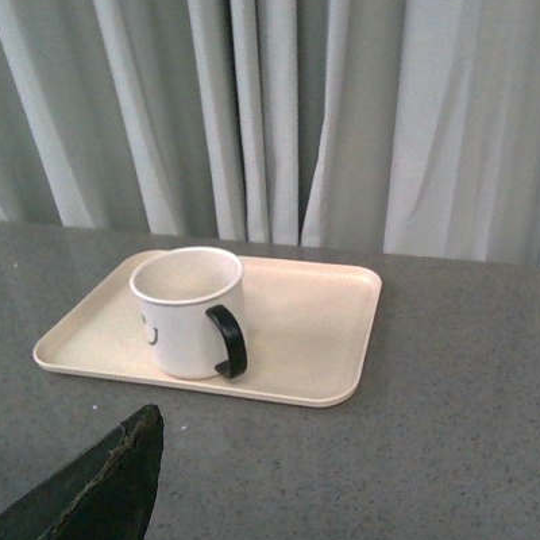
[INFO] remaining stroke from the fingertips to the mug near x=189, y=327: 29.3 cm
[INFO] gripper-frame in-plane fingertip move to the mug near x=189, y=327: left: 13.3 cm, down: 16.7 cm
